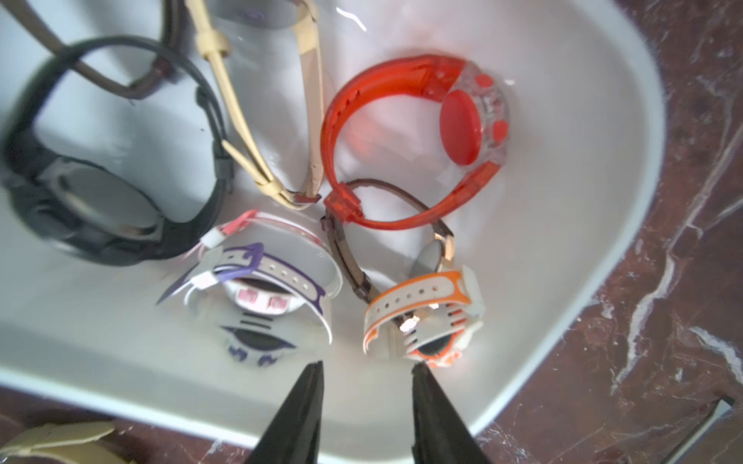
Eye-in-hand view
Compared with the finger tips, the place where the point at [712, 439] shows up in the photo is lower.
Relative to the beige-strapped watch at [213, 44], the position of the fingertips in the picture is lower.
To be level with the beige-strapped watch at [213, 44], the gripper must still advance 3.5cm.
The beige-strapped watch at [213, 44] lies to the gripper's left.
